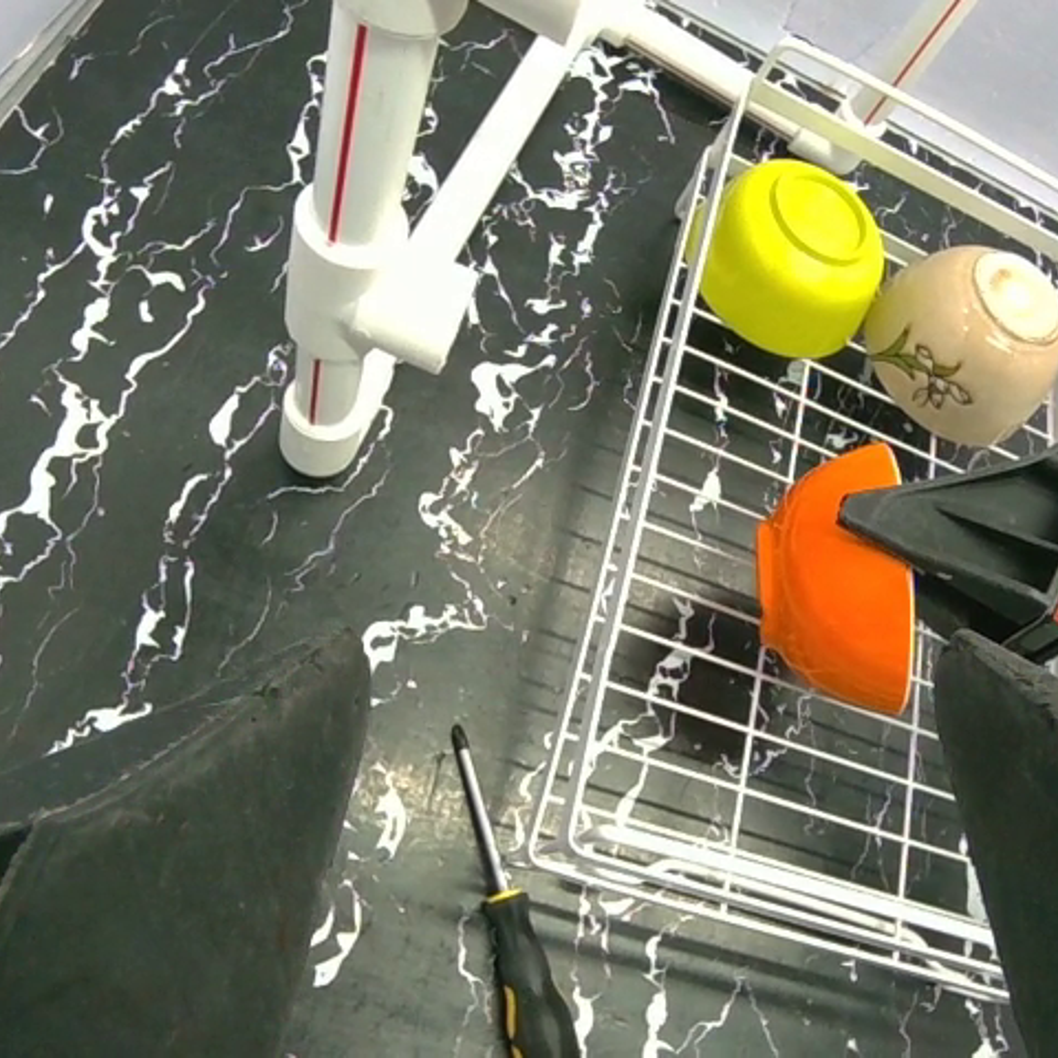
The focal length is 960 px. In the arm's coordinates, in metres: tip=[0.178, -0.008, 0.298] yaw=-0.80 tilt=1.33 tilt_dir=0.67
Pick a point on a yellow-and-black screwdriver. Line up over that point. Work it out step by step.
Yellow-and-black screwdriver: at (534, 1015)
Going straight down, the gripper lands at: (390, 848)
Error right in the image ≈ 0.059 m
Error up in the image ≈ -0.061 m
Image right, in the arm's axes = (cos(yaw), sin(yaw)) = (cos(-0.80), sin(-0.80)) = (0.697, -0.717)
Image up, in the arm's axes = (-sin(yaw), cos(yaw)) = (0.717, 0.697)
Move = error right * image right + error up * image up = 0.059 * (0.697, -0.717) + (-0.061) * (0.717, 0.697) = (-0.003, -0.085) m
Goal = tip + move = (0.178, -0.008) + (-0.003, -0.085) = (0.175, -0.093) m
Length of the move = sqrt((-0.003)^2 + (-0.085)^2) = 0.085 m
Lined up to begin with (within 0.02 m)? 0.085 >= 0.02, so no
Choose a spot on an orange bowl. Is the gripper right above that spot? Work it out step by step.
Orange bowl: at (834, 583)
Going straight down, the gripper lands at: (390, 848)
Error right in the image ≈ 0.135 m
Error up in the image ≈ 0.089 m
Image right, in the arm's axes = (cos(yaw), sin(yaw)) = (cos(-0.80), sin(-0.80)) = (0.697, -0.717)
Image up, in the arm's axes = (-sin(yaw), cos(yaw)) = (0.717, 0.697)
Move = error right * image right + error up * image up = 0.135 * (0.697, -0.717) + 0.089 * (0.717, 0.697) = (0.158, -0.035) m
Goal = tip + move = (0.178, -0.008) + (0.158, -0.035) = (0.336, -0.043) m
Length of the move = sqrt(0.158^2 + (-0.035)^2) = 0.162 m
Lined up (within 0.02 m)? 0.162 >= 0.02, so no
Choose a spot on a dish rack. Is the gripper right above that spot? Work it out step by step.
Dish rack: at (741, 799)
Going straight down, the gripper lands at: (390, 848)
Error right in the image ≈ 0.159 m
Error up in the image ≈ 0.031 m
Image right, in the arm's axes = (cos(yaw), sin(yaw)) = (cos(-0.80), sin(-0.80)) = (0.697, -0.717)
Image up, in the arm's axes = (-sin(yaw), cos(yaw)) = (0.717, 0.697)
Move = error right * image right + error up * image up = 0.159 * (0.697, -0.717) + 0.031 * (0.717, 0.697) = (0.133, -0.092) m
Goal = tip + move = (0.178, -0.008) + (0.133, -0.092) = (0.311, -0.100) m
Length of the move = sqrt(0.133^2 + (-0.092)^2) = 0.162 m
Lined up (within 0.02 m)? 0.162 >= 0.02, so no
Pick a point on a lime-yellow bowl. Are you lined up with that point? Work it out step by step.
Lime-yellow bowl: at (794, 252)
Going straight down, the gripper lands at: (390, 848)
Error right in the image ≈ 0.151 m
Error up in the image ≈ 0.284 m
Image right, in the arm's axes = (cos(yaw), sin(yaw)) = (cos(-0.80), sin(-0.80)) = (0.697, -0.717)
Image up, in the arm's axes = (-sin(yaw), cos(yaw)) = (0.717, 0.697)
Move = error right * image right + error up * image up = 0.151 * (0.697, -0.717) + 0.284 * (0.717, 0.697) = (0.309, 0.090) m
Goal = tip + move = (0.178, -0.008) + (0.309, 0.090) = (0.487, 0.082) m
Length of the move = sqrt(0.309^2 + 0.090^2) = 0.322 m
Lined up (within 0.02 m)? 0.322 >= 0.02, so no
